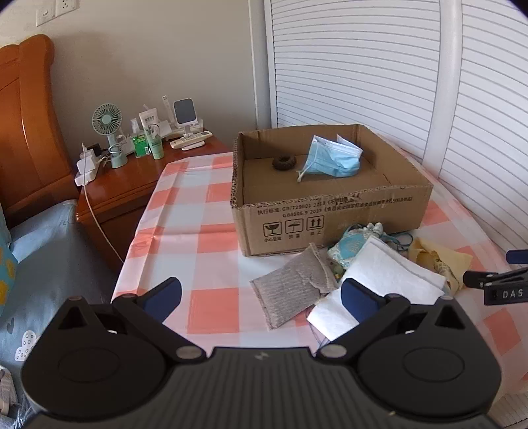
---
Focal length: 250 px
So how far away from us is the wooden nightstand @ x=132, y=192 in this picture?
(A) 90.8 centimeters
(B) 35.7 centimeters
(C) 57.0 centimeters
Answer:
C
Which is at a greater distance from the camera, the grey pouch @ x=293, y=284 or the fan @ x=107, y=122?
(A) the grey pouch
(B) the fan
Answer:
B
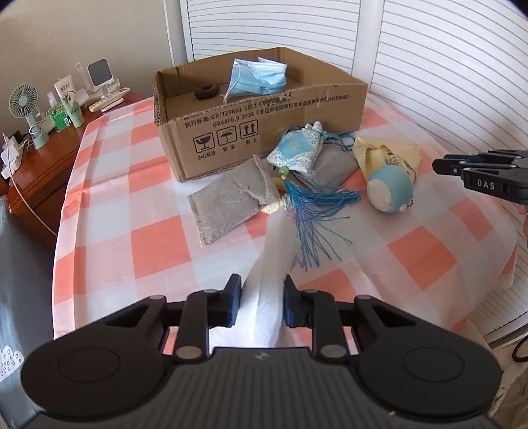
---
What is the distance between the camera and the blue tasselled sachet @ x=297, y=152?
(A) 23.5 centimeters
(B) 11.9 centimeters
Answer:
A
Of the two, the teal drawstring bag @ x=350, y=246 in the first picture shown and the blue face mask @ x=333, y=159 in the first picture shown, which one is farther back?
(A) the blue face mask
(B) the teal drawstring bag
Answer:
A
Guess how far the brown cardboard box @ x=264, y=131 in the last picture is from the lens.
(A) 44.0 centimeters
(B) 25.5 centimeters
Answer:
B
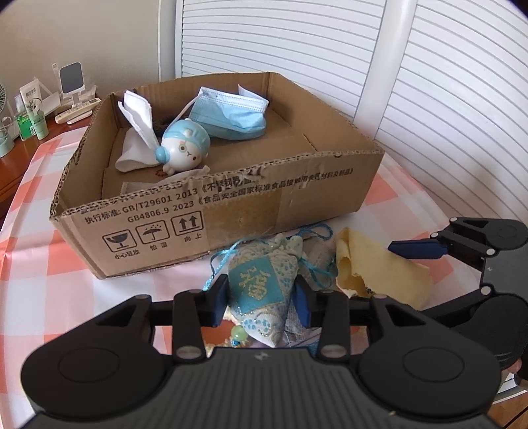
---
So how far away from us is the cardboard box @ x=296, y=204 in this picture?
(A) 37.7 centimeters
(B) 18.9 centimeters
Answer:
B
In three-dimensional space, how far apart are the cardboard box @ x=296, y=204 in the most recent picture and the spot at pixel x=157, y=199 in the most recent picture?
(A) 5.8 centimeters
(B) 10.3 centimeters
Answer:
B
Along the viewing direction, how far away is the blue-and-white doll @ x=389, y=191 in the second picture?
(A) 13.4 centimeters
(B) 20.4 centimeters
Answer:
B
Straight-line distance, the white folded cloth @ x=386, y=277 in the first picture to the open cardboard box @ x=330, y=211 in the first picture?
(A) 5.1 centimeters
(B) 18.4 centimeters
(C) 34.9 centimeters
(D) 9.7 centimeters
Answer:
D
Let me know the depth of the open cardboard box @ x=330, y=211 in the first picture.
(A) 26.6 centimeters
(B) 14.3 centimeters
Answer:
A
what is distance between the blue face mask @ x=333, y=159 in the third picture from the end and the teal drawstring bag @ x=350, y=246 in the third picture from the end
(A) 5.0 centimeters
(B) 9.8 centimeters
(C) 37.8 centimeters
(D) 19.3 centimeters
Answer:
D
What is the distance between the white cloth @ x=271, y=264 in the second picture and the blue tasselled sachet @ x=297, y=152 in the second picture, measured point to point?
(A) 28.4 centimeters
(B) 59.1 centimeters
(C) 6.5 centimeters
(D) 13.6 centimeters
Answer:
D
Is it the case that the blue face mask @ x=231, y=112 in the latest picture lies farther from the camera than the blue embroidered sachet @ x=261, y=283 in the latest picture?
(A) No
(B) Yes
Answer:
B
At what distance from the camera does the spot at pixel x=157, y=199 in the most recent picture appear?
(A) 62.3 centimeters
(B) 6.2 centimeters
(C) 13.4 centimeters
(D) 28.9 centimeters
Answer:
C
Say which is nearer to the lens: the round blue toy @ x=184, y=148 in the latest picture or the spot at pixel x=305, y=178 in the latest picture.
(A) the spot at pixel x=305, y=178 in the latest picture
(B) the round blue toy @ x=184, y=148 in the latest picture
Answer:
A
